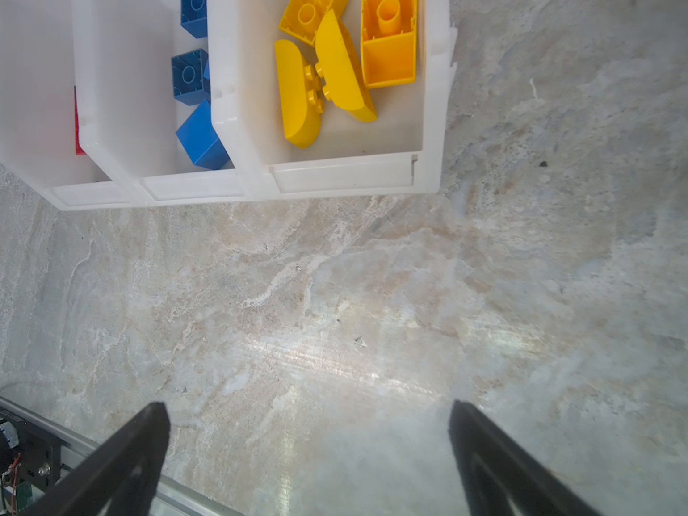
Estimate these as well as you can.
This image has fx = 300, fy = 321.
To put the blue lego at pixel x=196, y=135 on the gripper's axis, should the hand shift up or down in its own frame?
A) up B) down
A
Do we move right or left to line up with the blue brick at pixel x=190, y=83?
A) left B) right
A
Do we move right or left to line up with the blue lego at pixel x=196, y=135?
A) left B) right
A
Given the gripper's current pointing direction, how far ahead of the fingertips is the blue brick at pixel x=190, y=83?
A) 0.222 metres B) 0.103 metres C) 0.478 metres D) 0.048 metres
A
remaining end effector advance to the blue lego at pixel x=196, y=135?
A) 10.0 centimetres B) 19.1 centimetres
B
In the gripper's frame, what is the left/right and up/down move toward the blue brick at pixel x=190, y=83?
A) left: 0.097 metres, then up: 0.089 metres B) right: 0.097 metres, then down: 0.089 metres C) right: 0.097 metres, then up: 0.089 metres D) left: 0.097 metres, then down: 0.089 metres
A
